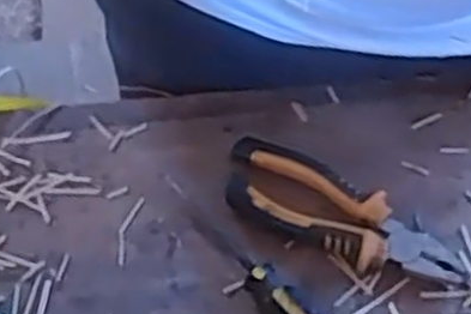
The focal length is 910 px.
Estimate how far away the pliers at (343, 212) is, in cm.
58.2
